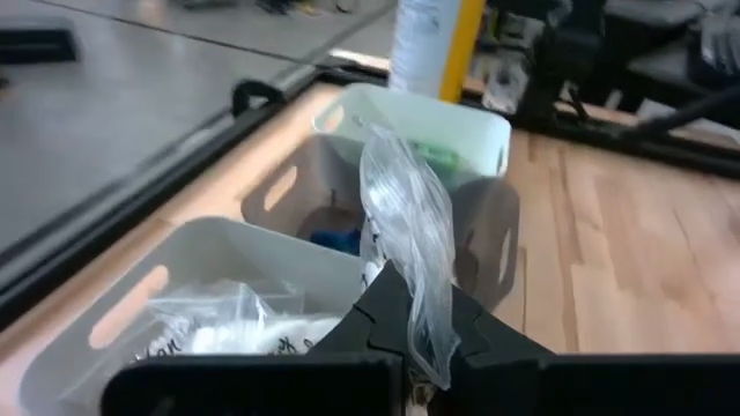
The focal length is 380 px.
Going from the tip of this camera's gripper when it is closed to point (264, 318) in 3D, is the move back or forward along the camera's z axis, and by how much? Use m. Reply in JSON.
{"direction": "forward", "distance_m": 0.102}

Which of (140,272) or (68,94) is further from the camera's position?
(68,94)

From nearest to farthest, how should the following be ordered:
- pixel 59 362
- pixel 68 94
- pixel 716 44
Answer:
1. pixel 59 362
2. pixel 716 44
3. pixel 68 94

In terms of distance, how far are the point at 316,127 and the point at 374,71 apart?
0.335 m

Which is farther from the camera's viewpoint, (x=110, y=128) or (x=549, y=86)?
(x=110, y=128)

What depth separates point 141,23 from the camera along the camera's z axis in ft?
11.039

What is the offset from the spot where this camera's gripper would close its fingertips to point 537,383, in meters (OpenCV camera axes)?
(0.007, -0.001, -0.071)

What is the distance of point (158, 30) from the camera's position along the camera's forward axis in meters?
3.301

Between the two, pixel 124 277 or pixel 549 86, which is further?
pixel 549 86

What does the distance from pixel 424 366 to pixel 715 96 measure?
0.642 m

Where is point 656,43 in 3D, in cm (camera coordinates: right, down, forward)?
(57.8, -34.4, 75.7)

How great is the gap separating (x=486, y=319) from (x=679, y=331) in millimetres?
362

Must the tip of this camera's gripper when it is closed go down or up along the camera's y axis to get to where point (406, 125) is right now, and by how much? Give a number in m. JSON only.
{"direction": "up", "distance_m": 0.127}

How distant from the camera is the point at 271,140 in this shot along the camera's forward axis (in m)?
0.490

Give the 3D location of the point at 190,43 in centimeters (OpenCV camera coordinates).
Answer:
(-156.0, -143.4, 316.5)

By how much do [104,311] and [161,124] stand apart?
229.0 centimetres

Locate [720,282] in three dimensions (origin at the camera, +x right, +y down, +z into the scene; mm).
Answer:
(352, 72, 375)

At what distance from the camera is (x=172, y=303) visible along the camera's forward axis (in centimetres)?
22.6

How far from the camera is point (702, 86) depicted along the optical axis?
67.3 cm

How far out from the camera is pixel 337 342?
0.204 feet

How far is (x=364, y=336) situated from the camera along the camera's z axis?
0.064 m

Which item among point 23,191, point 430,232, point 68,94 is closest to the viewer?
point 430,232

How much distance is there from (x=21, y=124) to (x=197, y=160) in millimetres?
2365

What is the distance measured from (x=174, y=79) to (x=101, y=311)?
2889 millimetres

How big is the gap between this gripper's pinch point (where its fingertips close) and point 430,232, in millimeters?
16

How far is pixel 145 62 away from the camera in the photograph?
2766 mm

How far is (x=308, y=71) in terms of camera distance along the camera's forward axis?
0.643 m
